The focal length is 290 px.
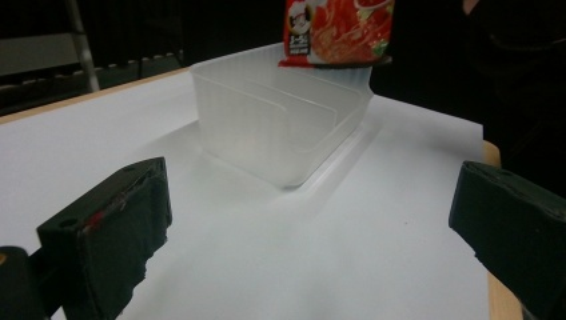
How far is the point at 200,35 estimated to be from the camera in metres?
1.498

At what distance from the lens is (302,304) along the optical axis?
19.4cm

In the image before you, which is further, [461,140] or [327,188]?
[461,140]

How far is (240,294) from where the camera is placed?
0.196 m

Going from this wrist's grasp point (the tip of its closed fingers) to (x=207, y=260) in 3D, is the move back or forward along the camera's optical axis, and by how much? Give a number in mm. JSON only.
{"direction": "forward", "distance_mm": 102}

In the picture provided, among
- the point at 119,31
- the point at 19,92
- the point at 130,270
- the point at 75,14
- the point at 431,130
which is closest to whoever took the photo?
the point at 130,270

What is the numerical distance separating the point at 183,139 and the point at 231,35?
133.6 cm

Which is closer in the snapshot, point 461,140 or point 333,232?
point 333,232

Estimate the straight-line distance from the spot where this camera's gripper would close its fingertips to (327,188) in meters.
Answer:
0.193

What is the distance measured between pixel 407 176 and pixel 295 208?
15.1cm

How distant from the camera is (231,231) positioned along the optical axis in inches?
9.42

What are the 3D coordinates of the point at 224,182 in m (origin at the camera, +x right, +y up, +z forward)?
(-0.057, -0.023, 0.290)

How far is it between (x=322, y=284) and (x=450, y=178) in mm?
229

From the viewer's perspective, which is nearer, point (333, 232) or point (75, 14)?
point (333, 232)

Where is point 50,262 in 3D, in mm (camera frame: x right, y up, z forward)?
(-45, -20, 56)

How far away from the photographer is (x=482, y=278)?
0.229 m

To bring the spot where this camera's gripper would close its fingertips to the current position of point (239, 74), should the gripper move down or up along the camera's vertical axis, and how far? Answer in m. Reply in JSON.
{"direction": "up", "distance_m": 0.111}

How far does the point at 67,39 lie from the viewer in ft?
4.837

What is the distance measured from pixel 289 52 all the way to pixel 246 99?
7.34 inches

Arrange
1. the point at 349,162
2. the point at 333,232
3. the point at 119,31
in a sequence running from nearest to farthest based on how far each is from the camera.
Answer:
the point at 333,232, the point at 349,162, the point at 119,31

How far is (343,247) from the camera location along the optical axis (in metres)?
0.239

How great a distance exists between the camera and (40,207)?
236 mm

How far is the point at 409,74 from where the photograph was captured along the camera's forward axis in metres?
0.603

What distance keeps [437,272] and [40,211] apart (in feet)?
1.061

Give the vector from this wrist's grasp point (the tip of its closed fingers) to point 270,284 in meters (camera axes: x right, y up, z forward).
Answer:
(-0.019, -0.082, 0.091)

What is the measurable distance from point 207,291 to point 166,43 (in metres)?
2.684

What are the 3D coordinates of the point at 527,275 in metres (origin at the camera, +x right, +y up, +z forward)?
(0.059, -0.028, 0.068)
